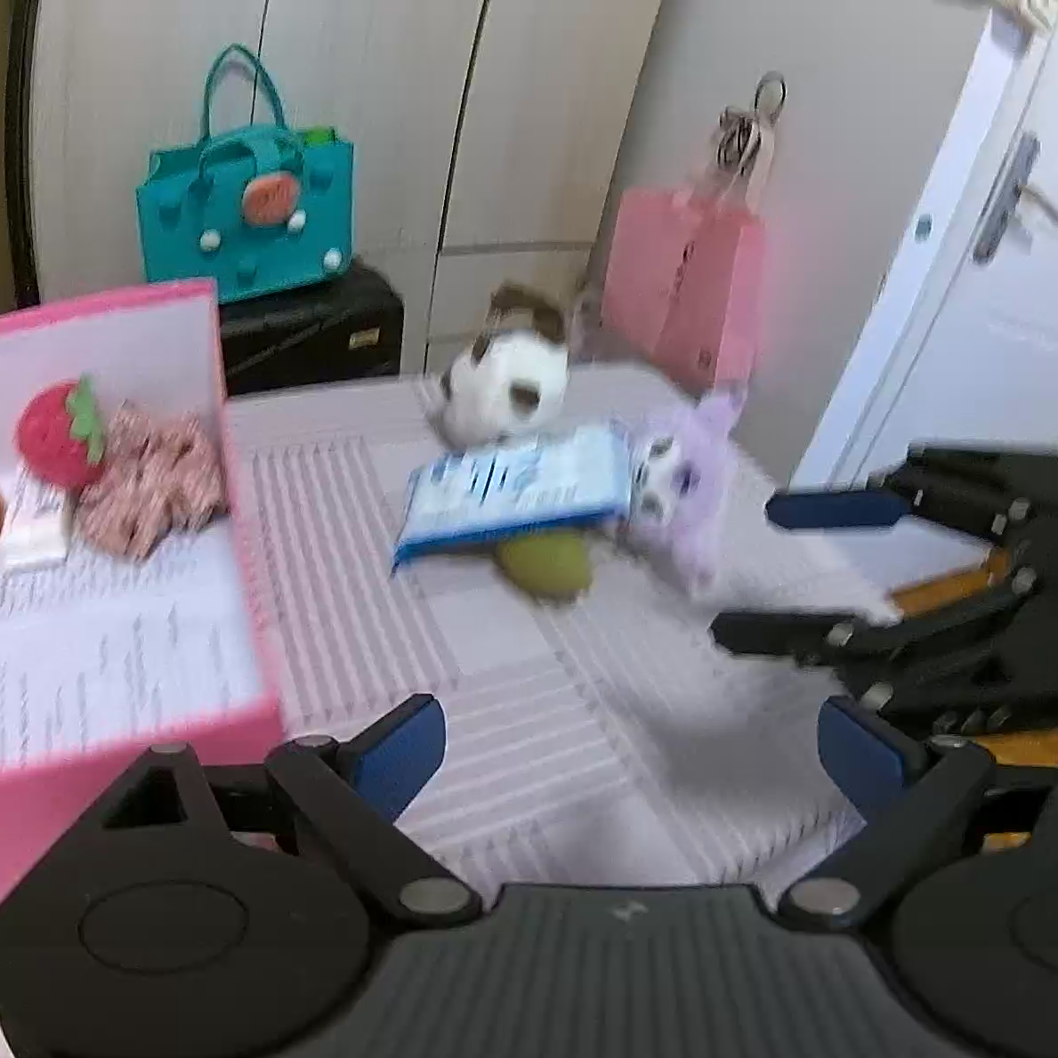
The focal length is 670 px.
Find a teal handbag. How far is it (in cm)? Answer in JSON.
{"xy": [250, 213], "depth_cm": 65.1}
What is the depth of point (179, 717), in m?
0.23
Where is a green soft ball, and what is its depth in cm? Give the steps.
Pixel: (549, 567)
Edge pixels: (502, 573), (592, 562)
Span in pixels = sqrt((592 - 502)^2 + (573 - 562)^2) = 91 px
True span: about 4.7 cm
Depth = focal length * true span / span in pixels = 670 * 4.7 / 91 = 34.6 cm
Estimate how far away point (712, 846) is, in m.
0.27
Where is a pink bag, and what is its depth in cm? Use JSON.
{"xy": [691, 276], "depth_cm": 97.7}
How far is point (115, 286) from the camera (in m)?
0.72
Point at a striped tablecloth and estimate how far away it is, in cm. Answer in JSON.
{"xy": [549, 712], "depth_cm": 29.8}
